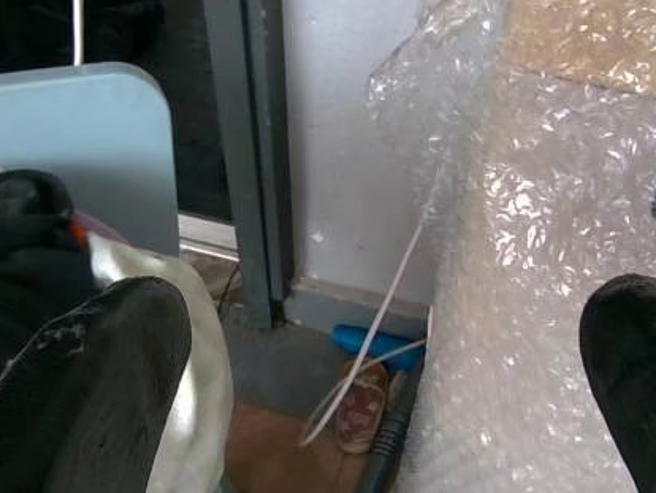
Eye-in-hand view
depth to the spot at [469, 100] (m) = 0.216
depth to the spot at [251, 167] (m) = 0.904
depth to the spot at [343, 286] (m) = 1.019
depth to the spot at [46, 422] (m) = 0.062
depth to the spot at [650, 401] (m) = 0.080
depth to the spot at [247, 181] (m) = 0.919
